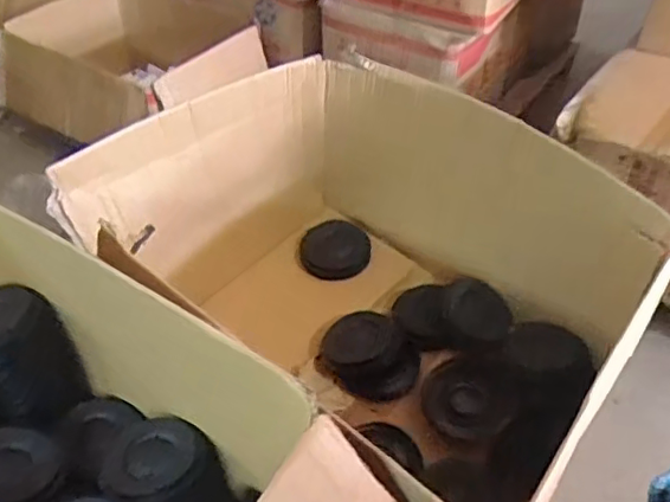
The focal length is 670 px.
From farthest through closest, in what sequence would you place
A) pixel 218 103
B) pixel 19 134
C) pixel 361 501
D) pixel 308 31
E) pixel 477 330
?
pixel 19 134 → pixel 308 31 → pixel 477 330 → pixel 218 103 → pixel 361 501

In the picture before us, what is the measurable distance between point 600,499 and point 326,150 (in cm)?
89.6

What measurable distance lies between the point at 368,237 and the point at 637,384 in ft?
2.360

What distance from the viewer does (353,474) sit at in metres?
0.592

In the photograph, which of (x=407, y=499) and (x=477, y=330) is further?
(x=477, y=330)

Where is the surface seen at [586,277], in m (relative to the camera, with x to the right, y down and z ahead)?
(0.387, 0.041, 1.034)

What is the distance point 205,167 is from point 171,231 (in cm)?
12.1

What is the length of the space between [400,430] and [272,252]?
1.300 feet

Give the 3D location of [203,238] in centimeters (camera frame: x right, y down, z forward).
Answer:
(-22.3, -2.1, 113.3)

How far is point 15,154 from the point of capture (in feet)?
7.187

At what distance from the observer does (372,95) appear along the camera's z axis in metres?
0.998

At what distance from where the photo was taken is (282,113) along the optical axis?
3.381 feet

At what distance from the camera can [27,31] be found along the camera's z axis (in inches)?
86.53

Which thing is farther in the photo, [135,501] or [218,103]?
[218,103]

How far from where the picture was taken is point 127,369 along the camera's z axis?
859 mm

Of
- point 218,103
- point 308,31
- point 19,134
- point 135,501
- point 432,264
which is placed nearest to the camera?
point 135,501

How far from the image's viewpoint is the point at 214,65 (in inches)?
70.71

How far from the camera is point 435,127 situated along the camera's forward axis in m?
0.991

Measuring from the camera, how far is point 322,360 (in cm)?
103.7

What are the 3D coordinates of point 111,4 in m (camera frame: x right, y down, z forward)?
(-0.722, -0.798, 2.172)

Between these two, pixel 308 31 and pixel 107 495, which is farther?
pixel 308 31

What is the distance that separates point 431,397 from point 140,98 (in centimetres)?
115.6

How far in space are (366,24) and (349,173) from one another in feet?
2.753
